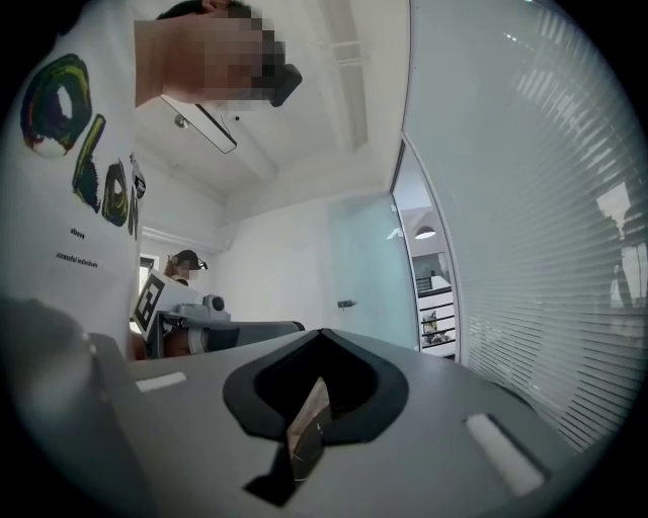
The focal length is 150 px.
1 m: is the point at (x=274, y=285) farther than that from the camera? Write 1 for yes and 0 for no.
1
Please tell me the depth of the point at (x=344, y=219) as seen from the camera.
2.02 m
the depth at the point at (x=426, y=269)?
2.75 m
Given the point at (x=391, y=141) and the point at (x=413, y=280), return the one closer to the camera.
The point at (x=391, y=141)
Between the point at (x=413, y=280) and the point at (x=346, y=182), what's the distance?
1.69 m
